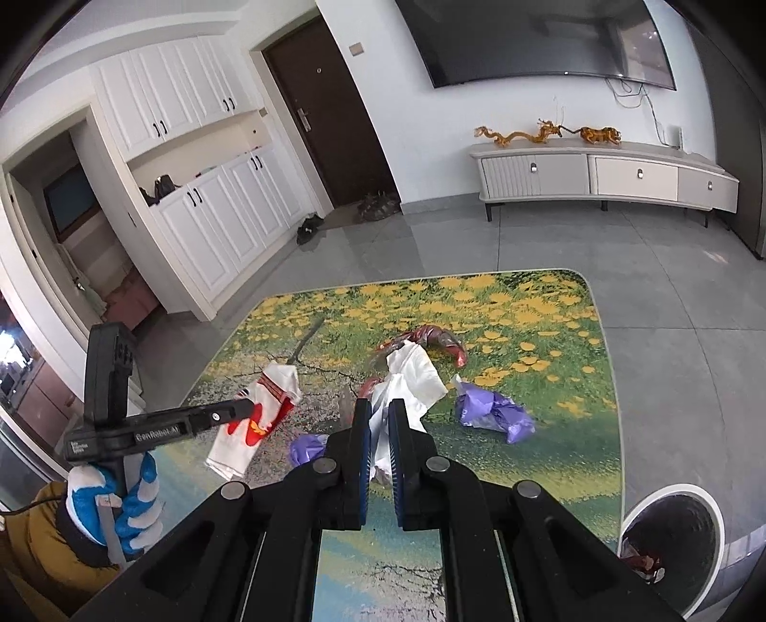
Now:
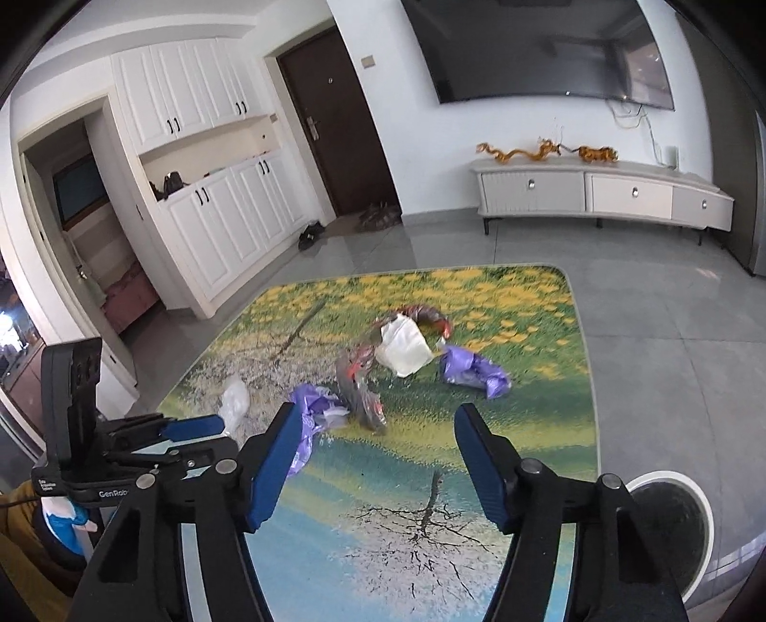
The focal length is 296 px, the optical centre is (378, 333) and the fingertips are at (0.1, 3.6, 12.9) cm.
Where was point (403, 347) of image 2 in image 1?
[413, 380]
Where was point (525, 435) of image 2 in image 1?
[548, 485]
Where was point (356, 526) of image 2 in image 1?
[370, 583]
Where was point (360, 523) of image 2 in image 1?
[374, 581]
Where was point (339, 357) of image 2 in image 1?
[342, 388]
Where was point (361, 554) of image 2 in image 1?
[376, 611]
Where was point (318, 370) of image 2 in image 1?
[320, 404]
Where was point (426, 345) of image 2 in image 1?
[438, 376]
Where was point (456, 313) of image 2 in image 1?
[469, 333]
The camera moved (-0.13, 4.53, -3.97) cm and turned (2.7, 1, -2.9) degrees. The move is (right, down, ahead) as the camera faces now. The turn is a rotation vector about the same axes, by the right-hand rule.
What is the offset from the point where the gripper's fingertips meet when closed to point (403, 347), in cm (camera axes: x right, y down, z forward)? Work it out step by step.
Same point in image 1: (413, 380)
Lens distortion: small
Corrected for the turn = (413, 380) rotated by (-2.7, -1, 2.9) degrees = (405, 396)
Parallax in y = 396 - 347 = 49 px
Pixels from centre = 396 - 333 = 63 px
Depth = (focal length * move down - pixels from centre * move ahead) / parallax = (296 * 4.53 - 63 * (-3.97)) / 49 = (1340.88 - (-250.11)) / 49 = 1590.99 / 49 = 32.5 cm
Right of the camera = (x - centre x) * depth / focal length = (403 - 378) * 32.5 / 296 = 2.7 cm
Down from the camera = (y - centre y) * depth / focal length = (347 - 333) * 32.5 / 296 = 1.5 cm
Offset = (right, down, depth) - fingertips = (2.7, 1.5, 32.5) - (0.1, 3.6, 12.9) = (2.6, -2.1, 19.6) cm
Between the fingers? no
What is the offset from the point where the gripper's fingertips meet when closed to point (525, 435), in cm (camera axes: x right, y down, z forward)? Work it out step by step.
Same point in image 1: (548, 485)
Lens distortion: too large to triangulate
Depth by eye ≈ 20.6 cm
Right of the camera ≈ 11.8 cm
Down from the camera ≈ 8.2 cm
Offset = (right, down, depth) - fingertips = (11.8, 8.2, 20.6) - (0.1, 3.6, 12.9) = (11.7, 4.6, 7.7) cm
Between the fingers? no
